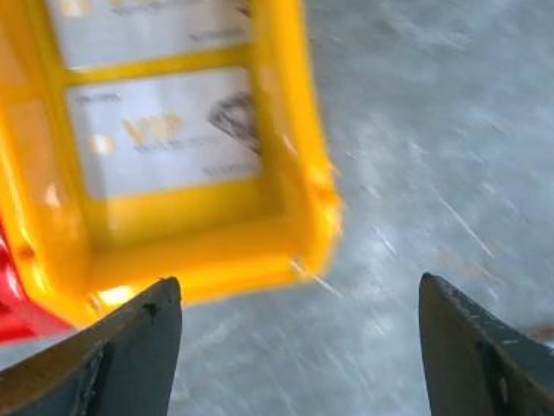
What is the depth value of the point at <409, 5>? It's about 0.294 m away.
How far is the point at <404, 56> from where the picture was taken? Depth: 0.300 m.
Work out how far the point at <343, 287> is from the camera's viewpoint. It's about 0.331 m away.
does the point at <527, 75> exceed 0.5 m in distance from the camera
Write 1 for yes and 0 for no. 0
